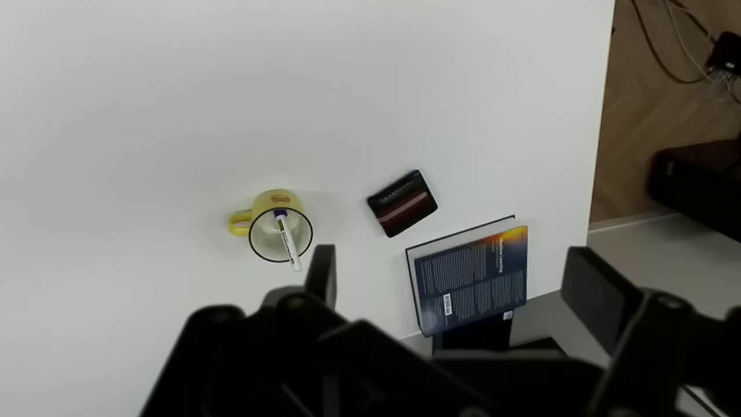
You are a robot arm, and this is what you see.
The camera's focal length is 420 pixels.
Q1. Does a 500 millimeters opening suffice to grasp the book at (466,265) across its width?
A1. yes

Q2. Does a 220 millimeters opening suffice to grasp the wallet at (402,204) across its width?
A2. yes

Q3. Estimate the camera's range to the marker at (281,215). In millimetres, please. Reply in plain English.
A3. Depth: 671 millimeters.

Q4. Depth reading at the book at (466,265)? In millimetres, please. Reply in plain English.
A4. That's 834 millimeters.

